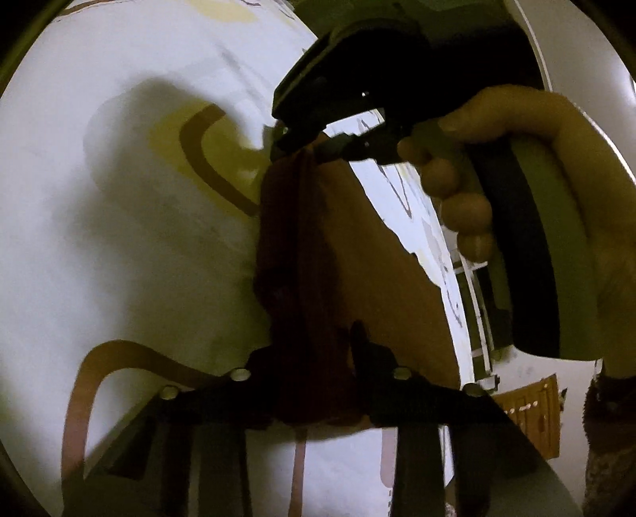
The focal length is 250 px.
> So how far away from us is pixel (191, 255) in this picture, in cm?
That's 9.9 centimetres.
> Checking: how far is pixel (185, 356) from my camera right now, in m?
Estimated at 0.081 metres.
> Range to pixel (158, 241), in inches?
3.4 inches from the camera.
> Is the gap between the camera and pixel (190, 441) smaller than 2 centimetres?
No.
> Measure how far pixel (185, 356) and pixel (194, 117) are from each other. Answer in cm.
Roughly 14.1 centimetres.
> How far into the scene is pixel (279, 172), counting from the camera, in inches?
Estimated at 6.3 inches.
